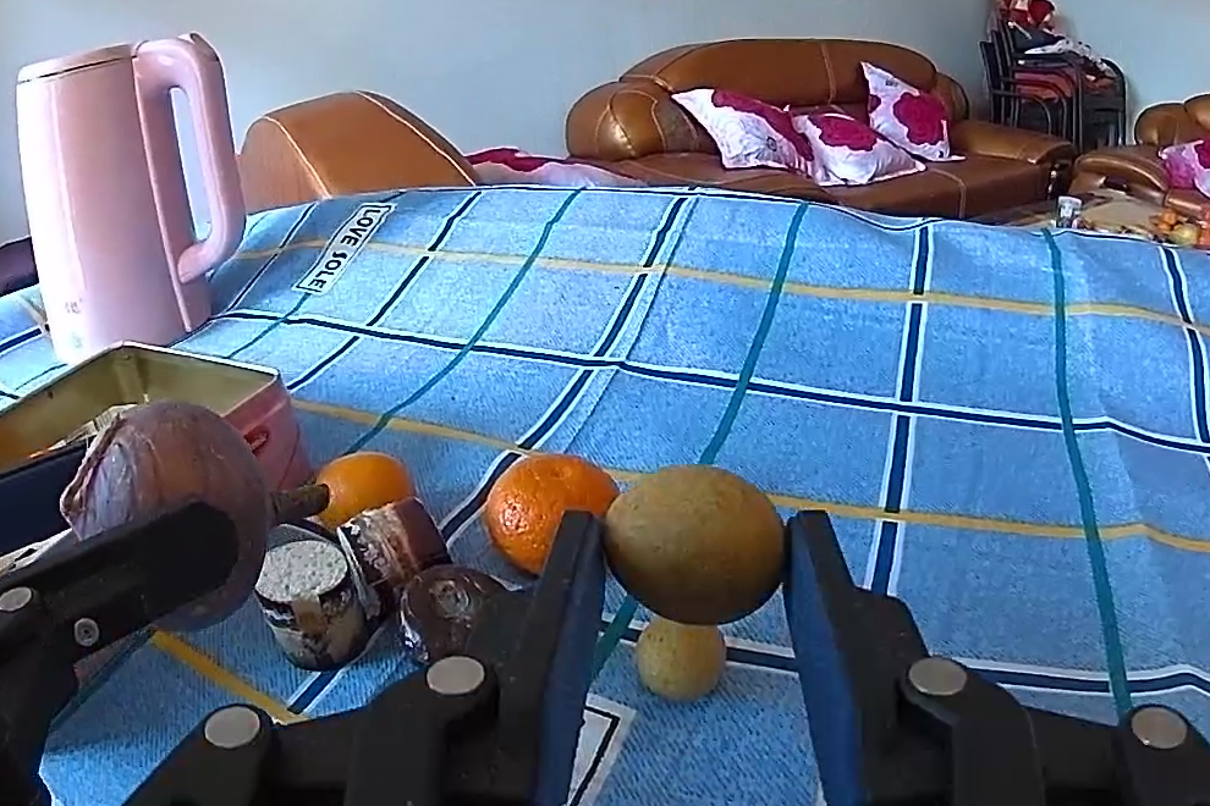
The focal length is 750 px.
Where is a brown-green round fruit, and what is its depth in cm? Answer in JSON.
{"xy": [694, 541], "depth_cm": 10.9}
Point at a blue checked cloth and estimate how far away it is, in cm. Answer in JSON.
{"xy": [1055, 442], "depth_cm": 30.1}
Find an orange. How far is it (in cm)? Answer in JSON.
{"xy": [526, 508], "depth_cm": 23.4}
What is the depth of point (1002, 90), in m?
3.60
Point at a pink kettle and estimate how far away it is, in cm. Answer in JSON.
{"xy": [117, 249], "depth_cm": 39.7}
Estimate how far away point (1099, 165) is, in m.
2.91
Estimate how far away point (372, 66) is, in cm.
218.4
